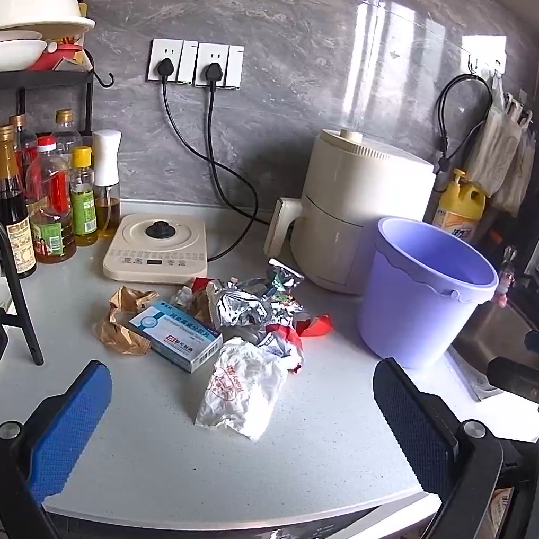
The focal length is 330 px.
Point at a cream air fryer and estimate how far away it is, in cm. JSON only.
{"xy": [357, 207], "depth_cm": 46.7}
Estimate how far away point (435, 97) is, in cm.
58.3
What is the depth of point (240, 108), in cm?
58.4
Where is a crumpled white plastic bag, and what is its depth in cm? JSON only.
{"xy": [240, 392], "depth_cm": 32.5}
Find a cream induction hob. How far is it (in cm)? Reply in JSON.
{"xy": [158, 249], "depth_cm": 54.9}
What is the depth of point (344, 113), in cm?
60.3
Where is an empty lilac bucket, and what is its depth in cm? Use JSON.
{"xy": [426, 292], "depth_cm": 33.4}
